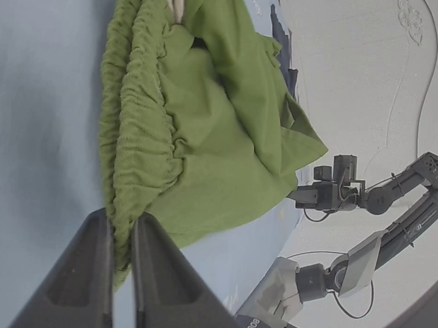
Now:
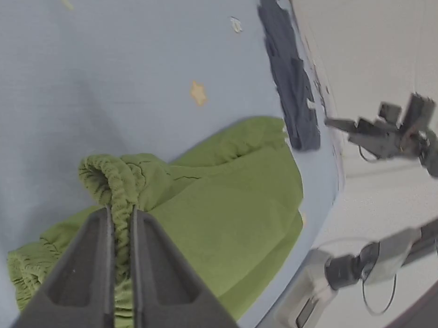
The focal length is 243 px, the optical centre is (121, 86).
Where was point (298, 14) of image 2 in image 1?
[294, 49]
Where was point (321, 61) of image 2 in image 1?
[305, 94]
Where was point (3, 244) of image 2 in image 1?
out of view
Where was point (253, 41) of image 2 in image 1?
[265, 31]
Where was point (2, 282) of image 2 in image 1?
out of view
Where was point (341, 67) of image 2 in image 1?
[322, 103]
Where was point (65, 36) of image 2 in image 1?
out of view
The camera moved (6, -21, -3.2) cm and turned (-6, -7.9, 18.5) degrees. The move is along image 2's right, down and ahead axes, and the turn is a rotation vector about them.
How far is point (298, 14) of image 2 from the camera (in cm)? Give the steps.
In image 1: (294, 49)
Lens distortion: too large to triangulate
Estimated depth ≈ 80.1 cm
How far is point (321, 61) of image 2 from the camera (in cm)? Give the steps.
In image 1: (305, 94)
Lens distortion: too large to triangulate
Estimated depth ≈ 74.3 cm
